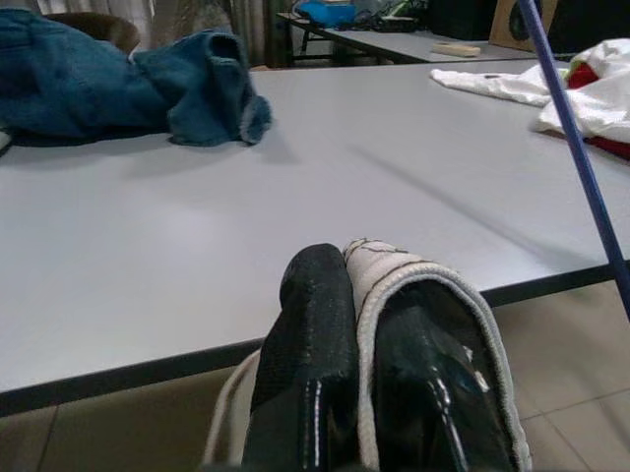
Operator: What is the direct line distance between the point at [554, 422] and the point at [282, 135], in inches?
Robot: It comes to 34.3 in.
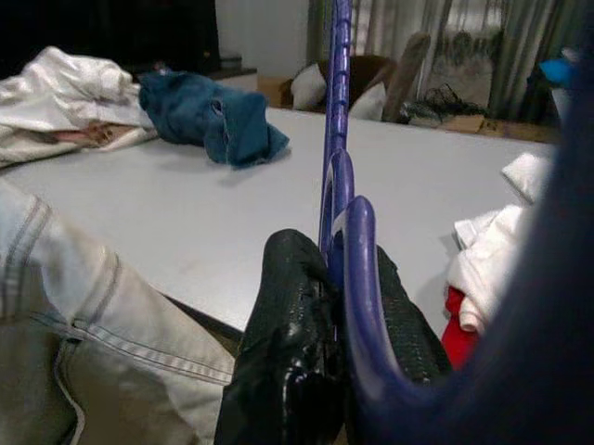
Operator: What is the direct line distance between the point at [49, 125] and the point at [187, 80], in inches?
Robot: It comes to 9.9 in.
